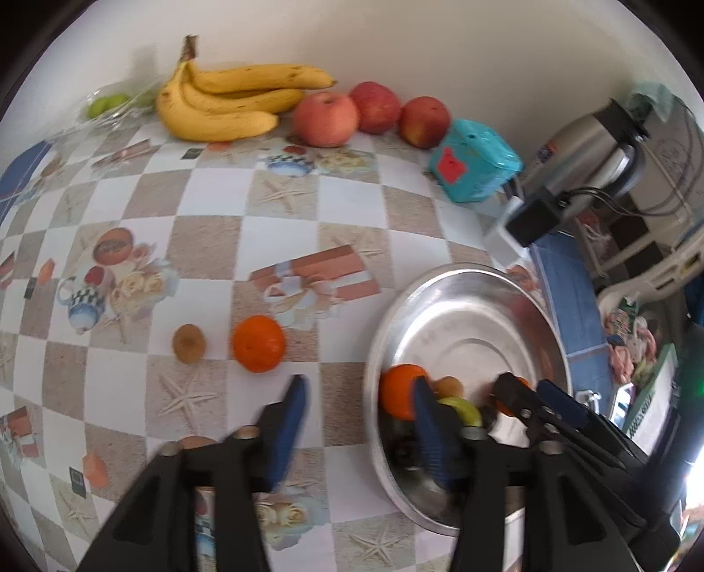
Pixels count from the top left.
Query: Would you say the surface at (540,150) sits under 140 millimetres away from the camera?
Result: No
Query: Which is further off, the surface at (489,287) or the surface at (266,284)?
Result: surface at (489,287)
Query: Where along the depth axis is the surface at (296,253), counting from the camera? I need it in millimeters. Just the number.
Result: 215
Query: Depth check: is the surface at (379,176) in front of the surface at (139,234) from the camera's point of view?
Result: No
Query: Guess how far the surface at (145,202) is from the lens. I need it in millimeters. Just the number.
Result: 187
